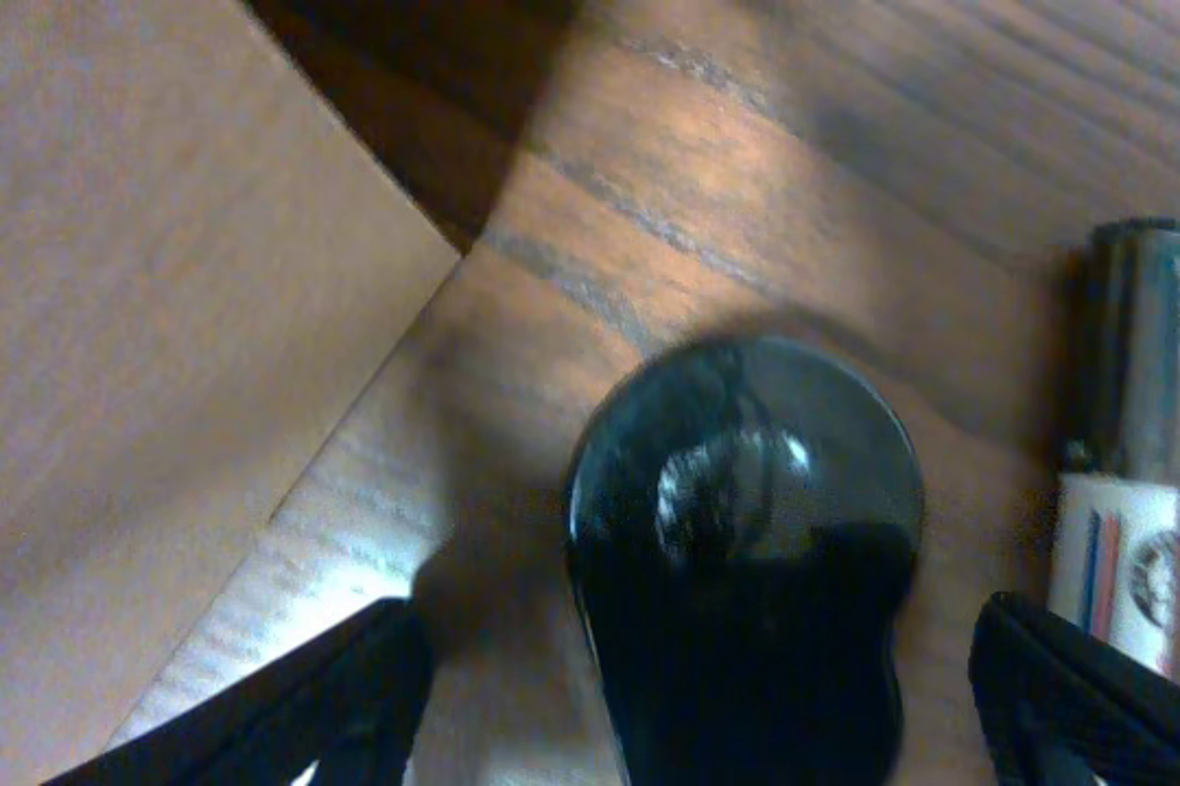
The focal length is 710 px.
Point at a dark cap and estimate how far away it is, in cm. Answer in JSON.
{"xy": [1128, 424], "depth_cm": 10.0}
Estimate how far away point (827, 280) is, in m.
0.110
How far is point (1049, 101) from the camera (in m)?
0.116
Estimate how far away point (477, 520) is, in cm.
10.2
